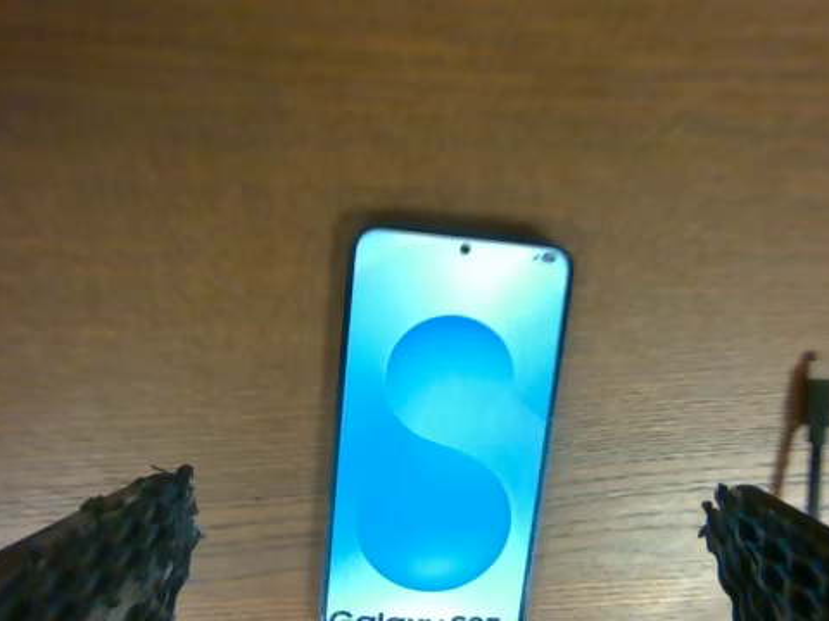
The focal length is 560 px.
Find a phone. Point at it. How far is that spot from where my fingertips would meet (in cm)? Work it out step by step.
Where the fingertips would meet: at (458, 509), depth ≈ 9.5 cm
Phone: at (456, 299), depth ≈ 19.1 cm
Forward = object depth - fingertip depth = 19.1 - 9.5 = 9.6 cm
Right of the fingertips ≈ -0.2 cm
Down from the fingertips ≈ -3.8 cm
Total distance = √(forward² + right² + down²) = √(9.6² + (-0.2)² + (-3.8)²) = 10.3 cm
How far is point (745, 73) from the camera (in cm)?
19.9
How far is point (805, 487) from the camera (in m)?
0.226
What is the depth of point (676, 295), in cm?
20.9
